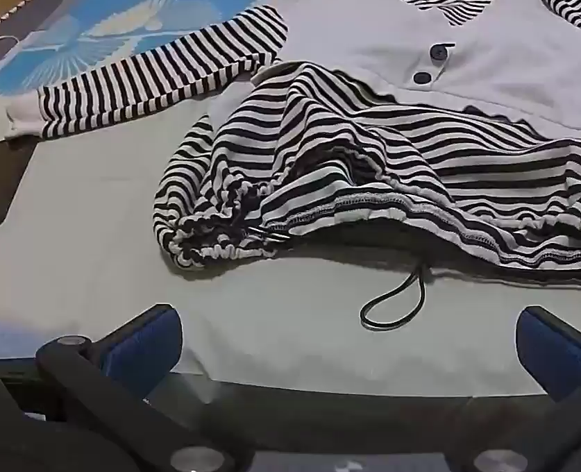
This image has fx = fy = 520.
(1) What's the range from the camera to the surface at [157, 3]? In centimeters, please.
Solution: 88.2
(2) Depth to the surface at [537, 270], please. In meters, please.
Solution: 0.346
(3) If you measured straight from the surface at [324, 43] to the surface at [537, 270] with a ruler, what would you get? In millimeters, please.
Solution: 408
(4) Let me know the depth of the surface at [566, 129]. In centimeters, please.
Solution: 45.3
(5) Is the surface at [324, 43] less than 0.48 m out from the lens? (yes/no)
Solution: no
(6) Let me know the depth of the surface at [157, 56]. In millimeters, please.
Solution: 662
